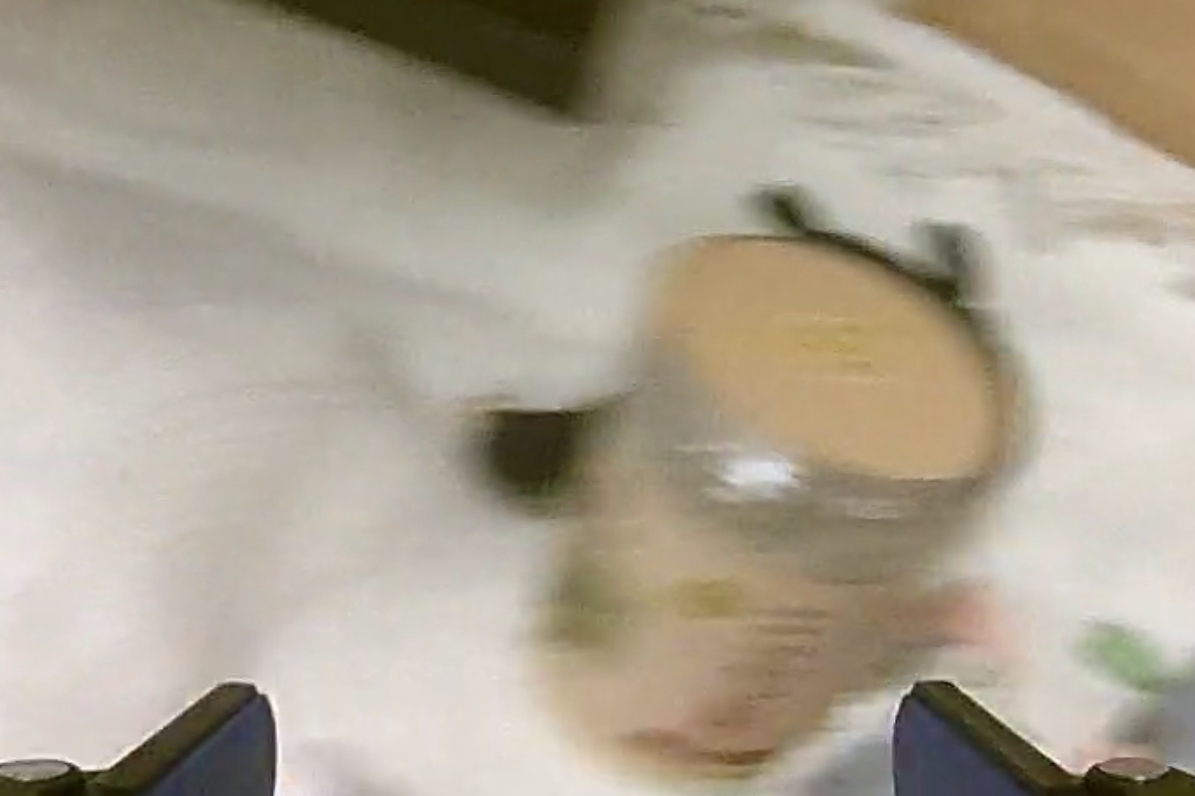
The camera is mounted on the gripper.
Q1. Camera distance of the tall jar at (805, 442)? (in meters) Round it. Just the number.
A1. 0.22

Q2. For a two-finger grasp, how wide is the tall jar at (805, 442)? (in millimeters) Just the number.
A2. 74

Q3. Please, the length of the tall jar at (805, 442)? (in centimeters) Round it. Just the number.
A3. 12

